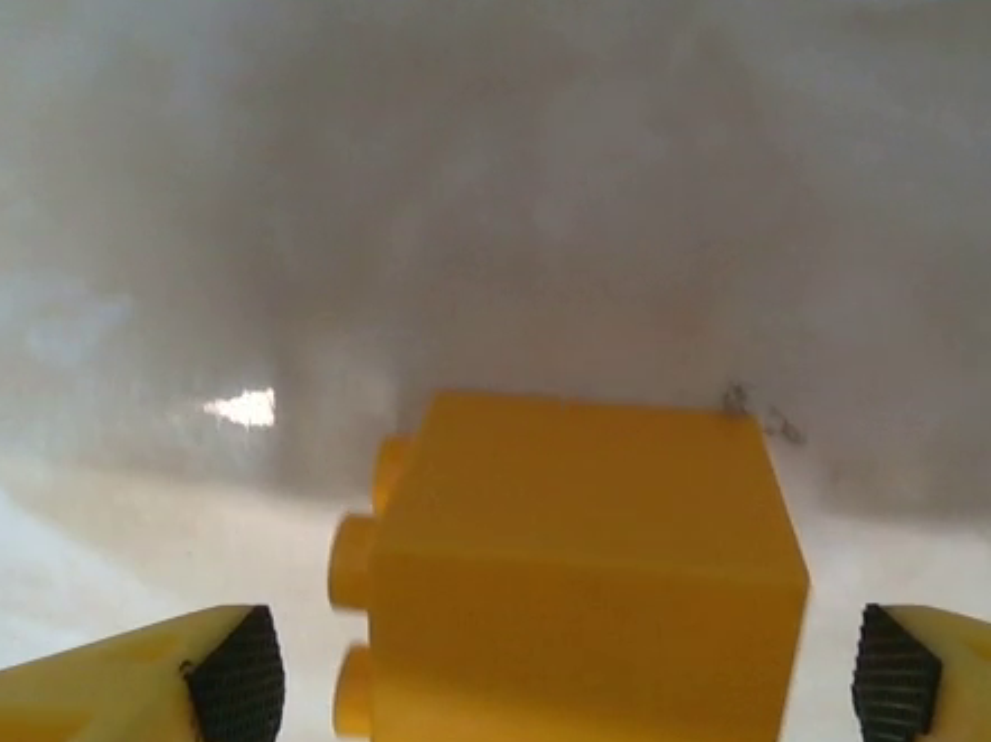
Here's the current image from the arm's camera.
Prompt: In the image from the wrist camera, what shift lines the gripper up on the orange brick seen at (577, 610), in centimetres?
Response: 0.0 cm to the right, then 1.6 cm up

